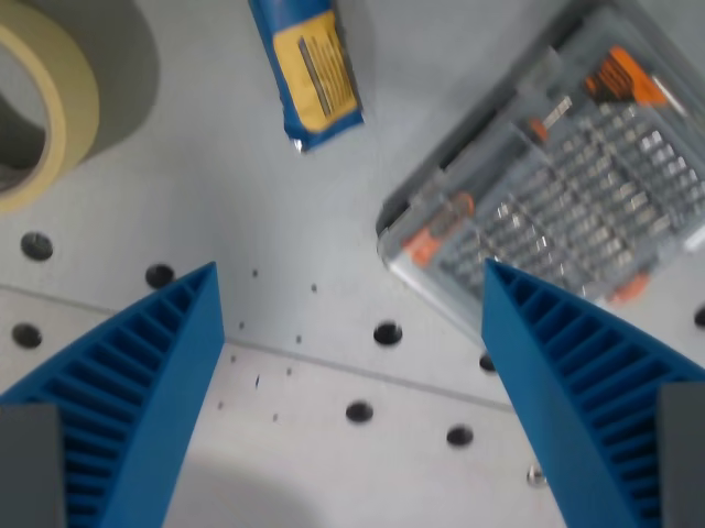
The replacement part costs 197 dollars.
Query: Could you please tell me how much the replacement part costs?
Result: The replacement part costs 197 dollars.
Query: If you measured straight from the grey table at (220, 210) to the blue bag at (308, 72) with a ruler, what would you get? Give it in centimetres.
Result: 10.0
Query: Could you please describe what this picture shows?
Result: An open blue-fingered gripper is above a light grey surface with round holes, with a roll of tape, a blue and yellow packet and a clear plastic case with orange parts lying on it.
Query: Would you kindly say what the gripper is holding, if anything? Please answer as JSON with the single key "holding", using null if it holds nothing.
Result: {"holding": null}
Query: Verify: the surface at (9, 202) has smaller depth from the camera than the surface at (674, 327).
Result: yes
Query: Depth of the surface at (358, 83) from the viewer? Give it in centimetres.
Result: 34.8
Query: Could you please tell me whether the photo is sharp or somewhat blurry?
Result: The photo is somewhat blurry, with soft edges on the objects.
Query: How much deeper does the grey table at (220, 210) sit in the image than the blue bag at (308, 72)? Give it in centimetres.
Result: 5.8
